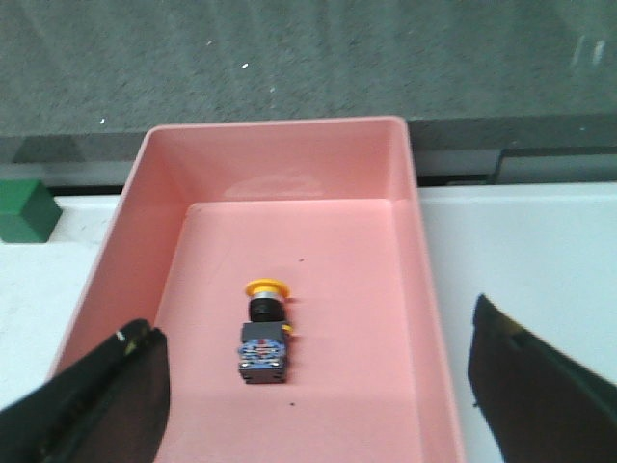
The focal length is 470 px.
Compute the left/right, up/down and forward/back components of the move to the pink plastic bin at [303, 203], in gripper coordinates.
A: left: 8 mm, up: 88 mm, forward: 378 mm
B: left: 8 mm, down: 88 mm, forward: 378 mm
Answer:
B
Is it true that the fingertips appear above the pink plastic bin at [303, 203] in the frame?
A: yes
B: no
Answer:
B
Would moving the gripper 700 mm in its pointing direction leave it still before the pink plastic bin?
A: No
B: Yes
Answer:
A
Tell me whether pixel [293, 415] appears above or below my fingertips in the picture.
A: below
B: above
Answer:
A
